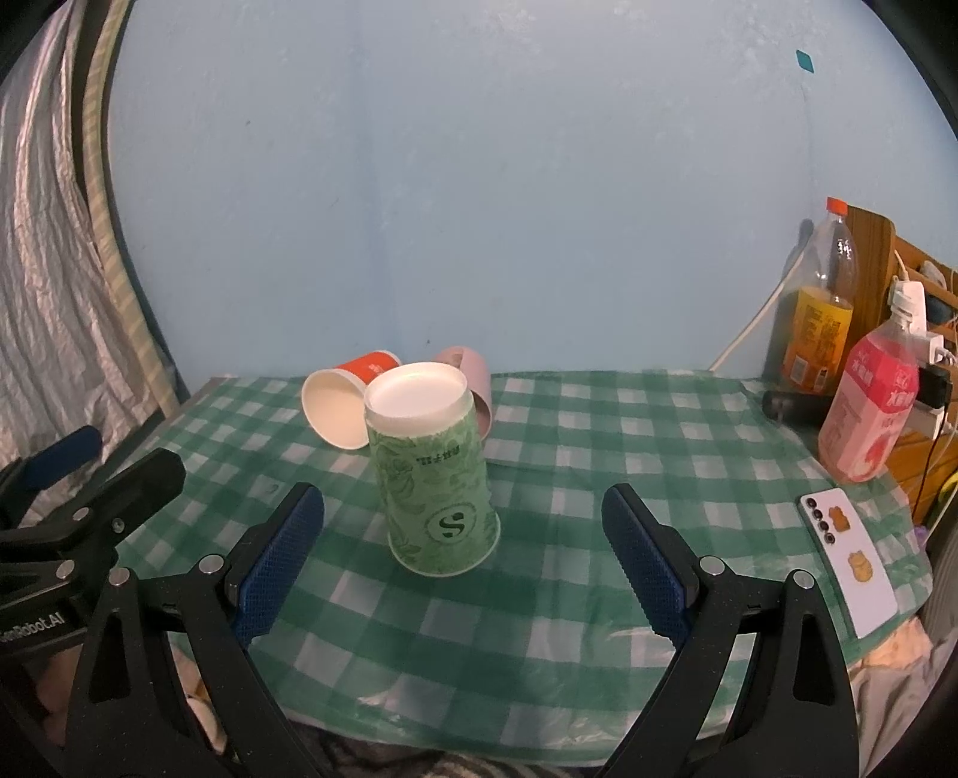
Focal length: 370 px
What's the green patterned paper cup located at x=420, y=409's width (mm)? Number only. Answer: 64
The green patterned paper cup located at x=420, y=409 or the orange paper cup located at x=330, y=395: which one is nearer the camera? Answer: green patterned paper cup
